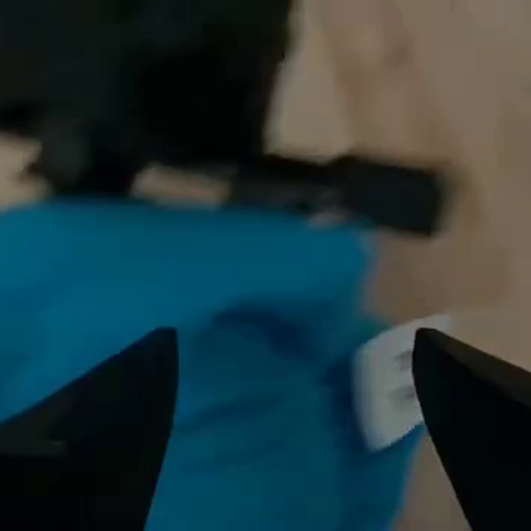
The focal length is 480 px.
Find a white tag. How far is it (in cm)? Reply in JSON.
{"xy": [390, 410], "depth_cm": 18.6}
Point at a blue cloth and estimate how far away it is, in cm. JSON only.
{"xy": [19, 289], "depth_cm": 13.2}
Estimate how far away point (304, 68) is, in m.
0.285
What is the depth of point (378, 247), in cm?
23.0
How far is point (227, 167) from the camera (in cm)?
15.8
